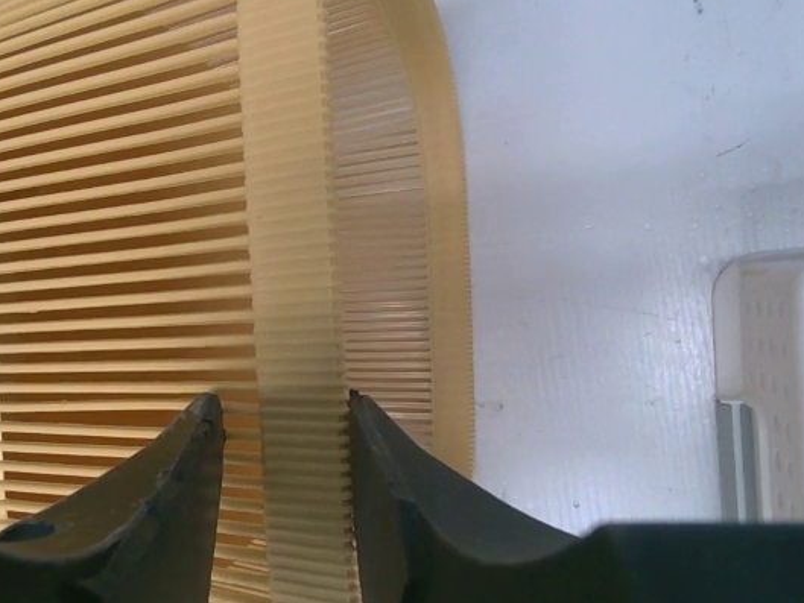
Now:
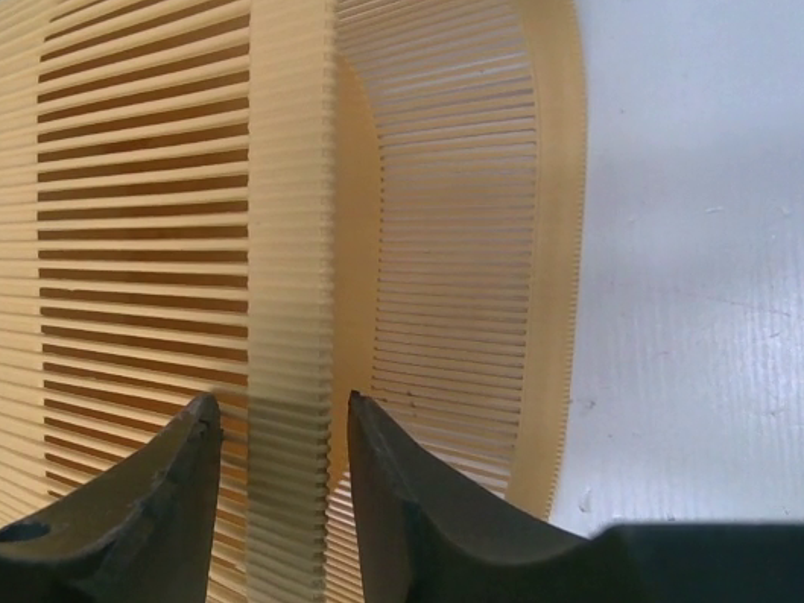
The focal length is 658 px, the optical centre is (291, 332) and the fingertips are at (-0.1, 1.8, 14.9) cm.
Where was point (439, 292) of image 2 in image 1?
[357, 310]
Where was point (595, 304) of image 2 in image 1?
[492, 315]
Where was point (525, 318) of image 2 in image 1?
[427, 330]
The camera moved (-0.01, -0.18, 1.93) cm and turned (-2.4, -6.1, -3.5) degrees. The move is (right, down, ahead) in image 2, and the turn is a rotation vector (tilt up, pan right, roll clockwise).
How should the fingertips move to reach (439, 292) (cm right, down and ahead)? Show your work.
Same point in image 1: (357, 310)
Lens distortion: small
Corrected for the turn = (357, 310) rotated by (2.4, 6.1, 3.5) degrees = (431, 288)
Parallax in x = 431 - 439 = -8 px, too small to triangulate
Estimated depth ≈ 33.0 cm
Right of the camera = (x - centre x) * depth / focal length = (439 - 291) * 33.0 / 658 = 7.4 cm
Down from the camera = (y - centre y) * depth / focal length = (292 - 332) * 33.0 / 658 = -2.0 cm
From the fingertips = (right, down, depth) - fingertips = (7.4, -2.0, 33.0) - (-0.1, 1.8, 14.9) = (7.5, -3.8, 18.1) cm
If I closed now, would that point be between the fingertips? no
